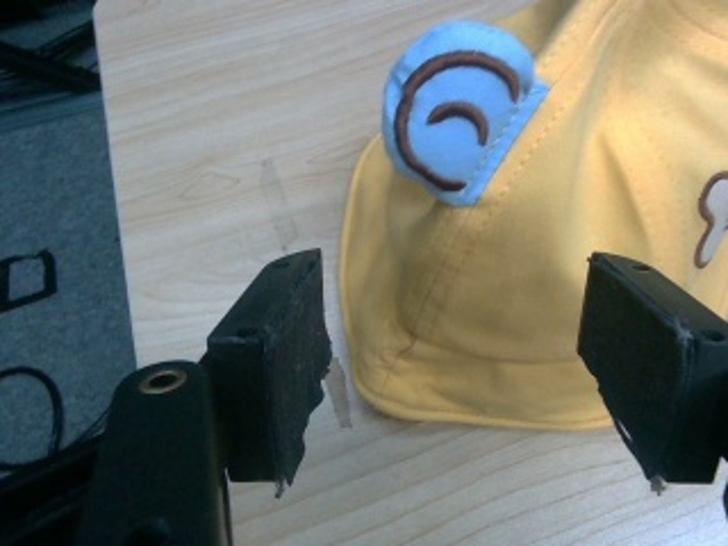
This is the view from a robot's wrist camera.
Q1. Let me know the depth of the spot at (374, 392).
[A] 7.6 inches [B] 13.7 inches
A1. A

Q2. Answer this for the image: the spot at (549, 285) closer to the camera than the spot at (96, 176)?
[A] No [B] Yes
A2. B

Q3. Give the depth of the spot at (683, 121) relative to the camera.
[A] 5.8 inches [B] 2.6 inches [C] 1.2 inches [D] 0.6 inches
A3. A

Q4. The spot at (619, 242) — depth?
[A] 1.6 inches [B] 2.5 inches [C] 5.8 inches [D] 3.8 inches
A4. C

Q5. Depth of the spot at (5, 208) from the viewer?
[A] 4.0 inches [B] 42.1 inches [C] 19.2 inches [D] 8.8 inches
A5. B

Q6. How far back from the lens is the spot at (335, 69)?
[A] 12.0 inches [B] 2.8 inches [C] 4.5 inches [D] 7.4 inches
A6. A

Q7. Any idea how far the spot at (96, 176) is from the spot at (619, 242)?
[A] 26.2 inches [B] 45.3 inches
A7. B

